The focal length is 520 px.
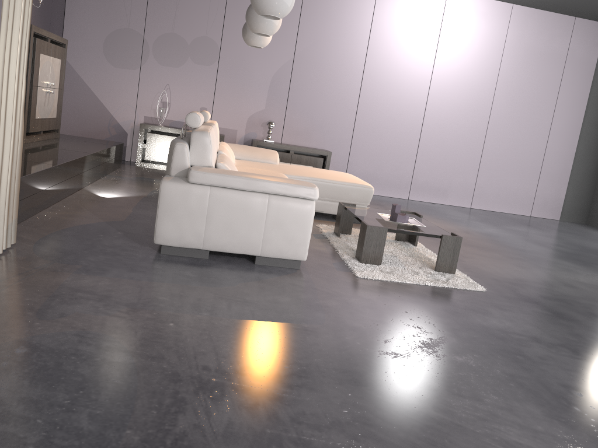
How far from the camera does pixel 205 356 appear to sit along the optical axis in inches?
75.3

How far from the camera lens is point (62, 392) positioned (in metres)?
1.55

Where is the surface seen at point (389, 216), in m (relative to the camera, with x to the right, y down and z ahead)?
(0.70, 0.14, 4.00)

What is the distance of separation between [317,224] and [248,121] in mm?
2937

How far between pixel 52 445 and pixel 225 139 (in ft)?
19.8

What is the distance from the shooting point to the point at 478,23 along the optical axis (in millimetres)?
7368

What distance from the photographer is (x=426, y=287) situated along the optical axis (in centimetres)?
327

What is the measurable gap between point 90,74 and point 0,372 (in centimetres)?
589

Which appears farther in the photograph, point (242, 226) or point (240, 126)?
point (240, 126)

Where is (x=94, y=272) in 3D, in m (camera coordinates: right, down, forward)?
(-1.03, 0.37, 2.60)

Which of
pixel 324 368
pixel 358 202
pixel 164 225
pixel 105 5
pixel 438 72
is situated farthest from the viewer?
pixel 438 72

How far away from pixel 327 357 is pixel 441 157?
6036mm

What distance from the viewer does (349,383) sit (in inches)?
74.2

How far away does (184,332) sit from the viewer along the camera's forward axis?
209 cm

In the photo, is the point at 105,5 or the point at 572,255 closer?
the point at 572,255

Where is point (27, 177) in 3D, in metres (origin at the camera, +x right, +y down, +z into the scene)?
(-1.73, -0.13, 3.30)

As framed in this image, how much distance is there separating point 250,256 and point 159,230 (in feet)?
2.01

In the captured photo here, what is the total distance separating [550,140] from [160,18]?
5.91 m

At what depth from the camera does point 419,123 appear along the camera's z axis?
7498mm

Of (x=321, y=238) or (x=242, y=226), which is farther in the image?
(x=321, y=238)

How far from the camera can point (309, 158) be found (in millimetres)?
6935

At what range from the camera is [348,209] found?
4.13 meters

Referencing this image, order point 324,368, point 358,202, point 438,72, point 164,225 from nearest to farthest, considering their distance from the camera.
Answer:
point 324,368 < point 164,225 < point 358,202 < point 438,72
